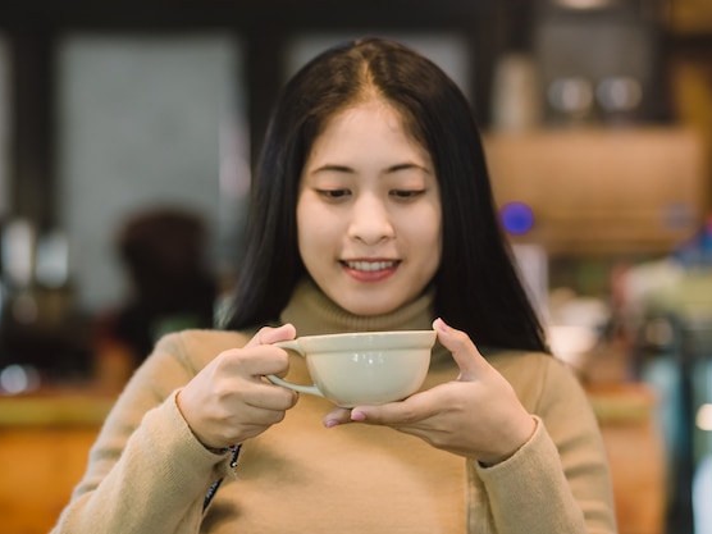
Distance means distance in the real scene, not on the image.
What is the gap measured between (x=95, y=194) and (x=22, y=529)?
13.7 feet

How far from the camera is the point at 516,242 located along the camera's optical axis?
7.08 metres

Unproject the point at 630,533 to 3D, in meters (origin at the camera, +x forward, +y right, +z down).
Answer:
(3.29, 0.67, 0.65)

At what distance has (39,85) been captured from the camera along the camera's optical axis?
7.47 meters

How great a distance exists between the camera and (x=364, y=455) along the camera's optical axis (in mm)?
1611

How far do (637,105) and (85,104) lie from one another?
3.07m

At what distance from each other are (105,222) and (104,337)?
8.94 ft

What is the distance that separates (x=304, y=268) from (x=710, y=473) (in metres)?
2.70

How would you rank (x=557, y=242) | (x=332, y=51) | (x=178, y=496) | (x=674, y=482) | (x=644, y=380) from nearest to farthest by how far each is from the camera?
(x=178, y=496) < (x=332, y=51) < (x=674, y=482) < (x=644, y=380) < (x=557, y=242)

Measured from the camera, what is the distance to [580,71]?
742 cm

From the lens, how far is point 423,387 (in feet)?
5.58

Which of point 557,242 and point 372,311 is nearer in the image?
point 372,311

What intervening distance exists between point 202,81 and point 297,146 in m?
6.01

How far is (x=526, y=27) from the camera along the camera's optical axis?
7.42 meters

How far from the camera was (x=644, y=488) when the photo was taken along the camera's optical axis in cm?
331

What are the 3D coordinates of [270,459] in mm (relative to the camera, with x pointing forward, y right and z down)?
(1602, -102, 229)

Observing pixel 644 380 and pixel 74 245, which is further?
pixel 74 245

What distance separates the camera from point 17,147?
7472mm

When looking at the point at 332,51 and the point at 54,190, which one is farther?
the point at 54,190

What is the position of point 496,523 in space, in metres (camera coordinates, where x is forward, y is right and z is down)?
(1.50, 0.16, 0.29)

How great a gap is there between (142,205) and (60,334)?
5.14ft

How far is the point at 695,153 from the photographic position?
702cm

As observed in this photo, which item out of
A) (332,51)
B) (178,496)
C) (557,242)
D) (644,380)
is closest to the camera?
(178,496)
